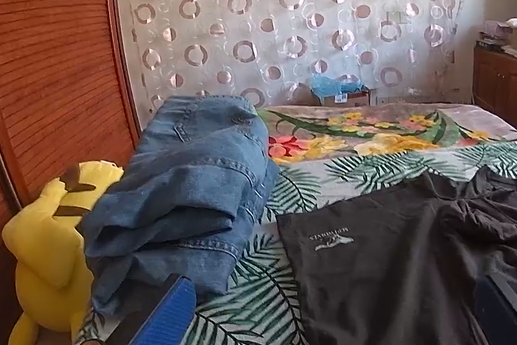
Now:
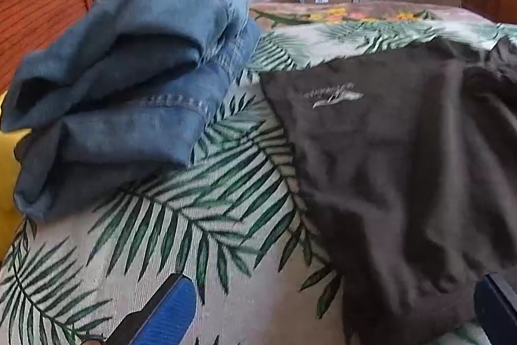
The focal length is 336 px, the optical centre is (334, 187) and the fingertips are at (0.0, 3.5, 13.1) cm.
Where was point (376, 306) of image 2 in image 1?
out of view
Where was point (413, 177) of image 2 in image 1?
[378, 309]
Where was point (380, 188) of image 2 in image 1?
[353, 318]
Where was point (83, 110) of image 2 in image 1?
[148, 249]
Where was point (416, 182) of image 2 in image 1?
[379, 313]
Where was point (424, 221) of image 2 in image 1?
[377, 342]
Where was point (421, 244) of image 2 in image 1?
out of view
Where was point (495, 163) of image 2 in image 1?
[443, 295]
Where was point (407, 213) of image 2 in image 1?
[368, 336]
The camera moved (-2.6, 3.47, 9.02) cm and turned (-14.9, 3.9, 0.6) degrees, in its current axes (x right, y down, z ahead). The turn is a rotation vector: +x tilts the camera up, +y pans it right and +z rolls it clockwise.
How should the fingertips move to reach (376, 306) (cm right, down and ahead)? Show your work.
Same point in image 1: out of view, so can't triangulate
Depth by eye ≈ 12.3 cm
Right of the camera ≈ 1.6 cm
Down from the camera ≈ 4.6 cm
From the fingertips = (right, down, depth) - fingertips = (1.6, 4.6, 12.3) - (0.0, 3.5, 13.1) = (1.6, 1.1, -0.8) cm
Between the fingers? yes
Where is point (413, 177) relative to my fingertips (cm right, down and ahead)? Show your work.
Same point in image 1: (378, 309)
Lens distortion: small
With the camera's turn undone = (378, 309) rotated by (14.9, -3.9, -0.6) degrees = (354, 216)
Parallax in x = 354 - 413 = -59 px
Pixels from centre = 354 - 334 = 20 px
Depth = (focal length * move right - pixels from centre * move ahead) / parallax = (336 * (-2.6) - 20 * 9.02) / (-59) = (-873.6 - 180.4) / (-59) = -1054 / (-59) = 17.9 cm
Right of the camera = (x - centre x) * depth / focal length = (413 - 334) * 17.9 / 336 = 4.2 cm
Down from the camera = (y - centre y) * depth / focal length = (177 - 187) * 17.9 / 336 = -0.5 cm
From the fingertips = (right, down, depth) - fingertips = (4.2, -0.5, 17.9) - (0.0, 3.5, 13.1) = (4.2, -4.0, 4.8) cm
Between the fingers? no
